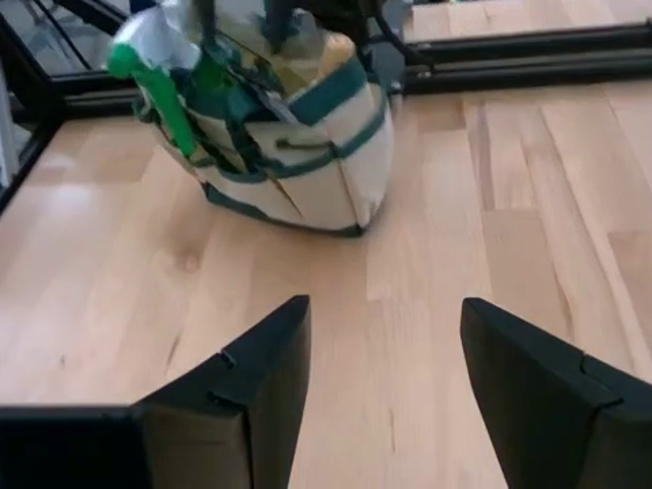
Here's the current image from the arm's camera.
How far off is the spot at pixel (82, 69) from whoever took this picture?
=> Roughly 562 mm from the viewpoint.
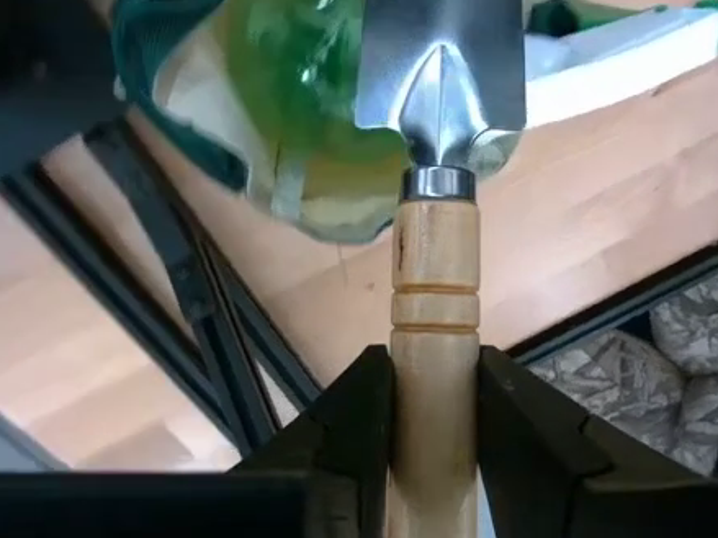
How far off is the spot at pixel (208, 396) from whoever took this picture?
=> Roughly 377 mm from the viewpoint.
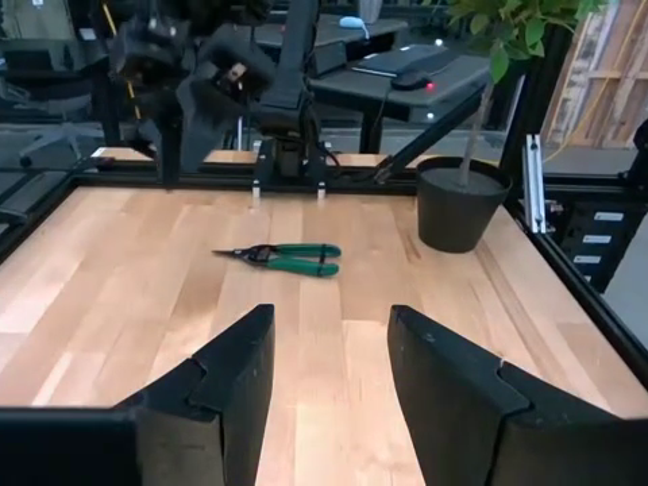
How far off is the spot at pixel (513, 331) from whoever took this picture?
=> Roughly 491 mm from the viewpoint.
